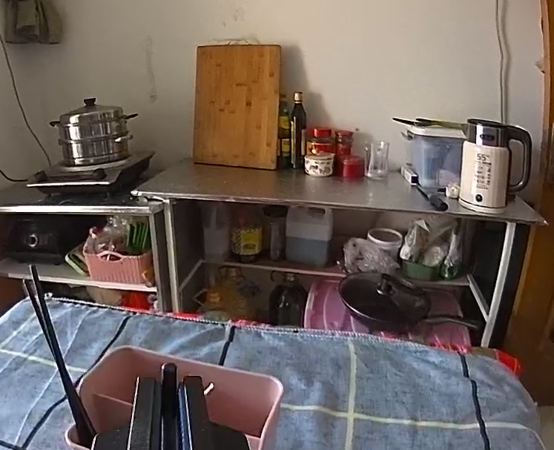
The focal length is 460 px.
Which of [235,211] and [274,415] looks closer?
[274,415]

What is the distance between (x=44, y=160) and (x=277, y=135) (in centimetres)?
97.7

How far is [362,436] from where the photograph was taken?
1.476ft

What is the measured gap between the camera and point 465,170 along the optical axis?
3.957 ft

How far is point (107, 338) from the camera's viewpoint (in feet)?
1.967

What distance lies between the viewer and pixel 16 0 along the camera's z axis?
1.433 meters

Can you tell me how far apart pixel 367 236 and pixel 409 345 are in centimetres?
106.0

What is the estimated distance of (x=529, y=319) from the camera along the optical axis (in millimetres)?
1357

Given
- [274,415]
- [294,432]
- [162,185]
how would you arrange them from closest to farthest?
1. [274,415]
2. [294,432]
3. [162,185]

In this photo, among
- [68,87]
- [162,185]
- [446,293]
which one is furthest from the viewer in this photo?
[68,87]

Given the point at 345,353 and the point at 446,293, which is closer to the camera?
the point at 345,353

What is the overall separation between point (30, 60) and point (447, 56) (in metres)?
1.604

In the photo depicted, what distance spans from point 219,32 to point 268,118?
0.374m

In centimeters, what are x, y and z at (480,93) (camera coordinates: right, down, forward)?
(75.7, -47.9, 149.8)

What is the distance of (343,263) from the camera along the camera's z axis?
1596 mm

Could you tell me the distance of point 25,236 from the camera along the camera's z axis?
1.490m

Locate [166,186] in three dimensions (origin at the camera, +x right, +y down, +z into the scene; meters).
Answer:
(-0.333, -0.120, 1.361)

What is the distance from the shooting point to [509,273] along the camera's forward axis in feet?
4.012

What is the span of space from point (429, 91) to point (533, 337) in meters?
0.907

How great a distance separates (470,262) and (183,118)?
3.894 feet

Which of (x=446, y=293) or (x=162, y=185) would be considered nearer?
(x=162, y=185)

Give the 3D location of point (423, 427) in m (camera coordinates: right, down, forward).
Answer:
(0.176, 0.217, 0.463)

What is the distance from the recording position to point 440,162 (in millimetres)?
1384
